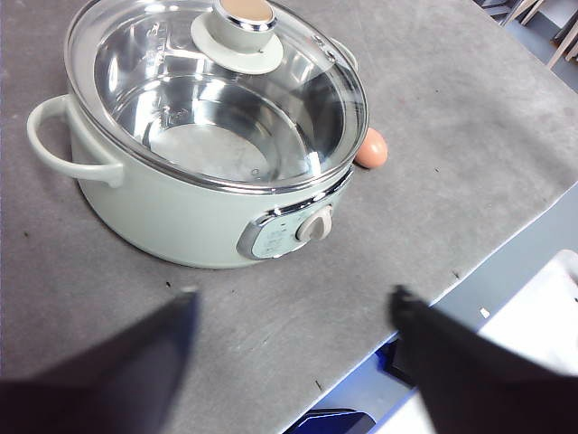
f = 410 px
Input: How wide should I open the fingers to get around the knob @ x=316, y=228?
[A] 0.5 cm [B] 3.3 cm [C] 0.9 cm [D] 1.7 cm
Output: B
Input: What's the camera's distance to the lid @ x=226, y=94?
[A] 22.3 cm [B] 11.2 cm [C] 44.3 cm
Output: C
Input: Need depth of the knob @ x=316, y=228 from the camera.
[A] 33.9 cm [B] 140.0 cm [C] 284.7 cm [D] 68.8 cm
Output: A
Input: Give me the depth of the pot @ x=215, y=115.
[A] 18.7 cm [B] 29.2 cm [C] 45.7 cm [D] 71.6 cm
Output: C
